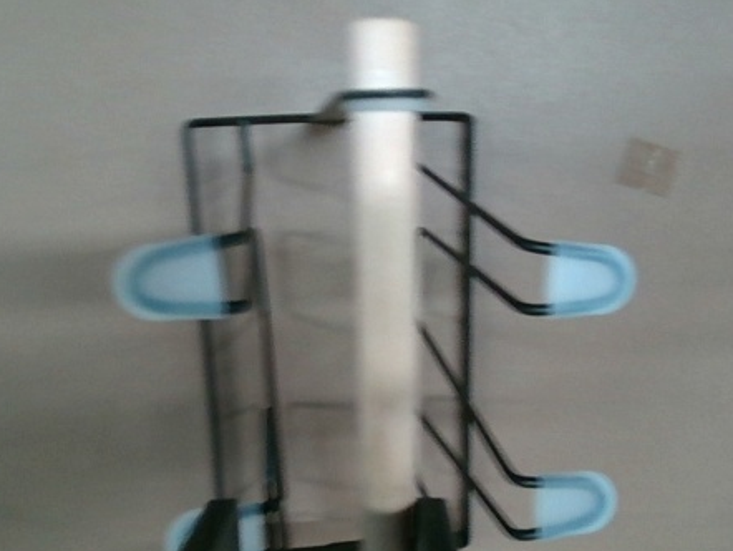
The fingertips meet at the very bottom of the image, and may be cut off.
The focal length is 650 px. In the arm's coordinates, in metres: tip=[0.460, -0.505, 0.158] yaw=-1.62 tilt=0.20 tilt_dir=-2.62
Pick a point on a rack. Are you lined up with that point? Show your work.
Rack: pixel (332, 351)
Where the gripper would land: (312, 332)
Gap right in the picture ≈ 0.010 m
Gap up in the picture ≈ -0.011 m
Picture right, in the arm's axes = (cos(yaw), sin(yaw)) = (cos(-1.62), sin(-1.62)) = (-0.049, -0.999)
Picture up, in the arm's axes = (-sin(yaw), cos(yaw)) = (0.999, -0.049)
Move = gap right · picture right + gap up · picture up = 0.010 · (-0.049, -0.999) + (-0.011) · (0.999, -0.049) = (-0.011, -0.009) m
New position = tip + move = (0.460, -0.505) + (-0.011, -0.009) = (0.449, -0.514) m
Length of the move = √((-0.011)² + (-0.009)²) = 0.014 m
Lined up (within 0.02 m)? 0.014 < 0.02, so yes
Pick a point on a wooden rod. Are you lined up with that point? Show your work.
Wooden rod: pixel (380, 284)
Where the gripper would land: (312, 332)
Gap right in the picture ≈ 0.014 m
Gap up in the picture ≈ 0.066 m
Picture right, in the arm's axes = (cos(yaw), sin(yaw)) = (cos(-1.62), sin(-1.62)) = (-0.049, -0.999)
Picture up, in the arm's axes = (-sin(yaw), cos(yaw)) = (0.999, -0.049)
Move = gap right · picture right + gap up · picture up = 0.014 · (-0.049, -0.999) + 0.066 · (0.999, -0.049) = (0.065, -0.017) m
New position = tip + move = (0.460, -0.505) + (0.065, -0.017) = (0.525, -0.522) m
Length of the move = √(0.065² + (-0.017)²) = 0.067 m
Lined up (within 0.02 m)? 0.067 ≥ 0.02, so no
